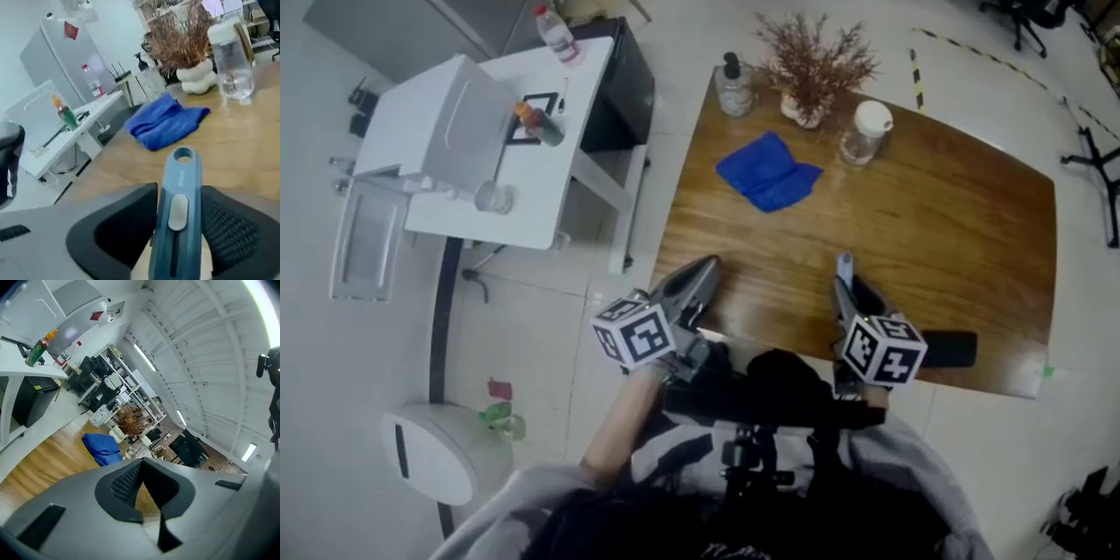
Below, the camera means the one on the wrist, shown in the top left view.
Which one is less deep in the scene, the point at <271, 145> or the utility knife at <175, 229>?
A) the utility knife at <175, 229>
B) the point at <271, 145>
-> A
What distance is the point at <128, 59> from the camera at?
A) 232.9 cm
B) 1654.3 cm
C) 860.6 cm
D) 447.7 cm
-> A
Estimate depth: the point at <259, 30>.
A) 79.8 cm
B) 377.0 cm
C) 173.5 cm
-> C
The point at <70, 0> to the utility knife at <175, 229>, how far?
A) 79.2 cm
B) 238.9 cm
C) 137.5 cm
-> B
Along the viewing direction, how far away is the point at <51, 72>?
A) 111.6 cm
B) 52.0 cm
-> A
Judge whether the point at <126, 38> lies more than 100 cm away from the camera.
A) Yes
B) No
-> A
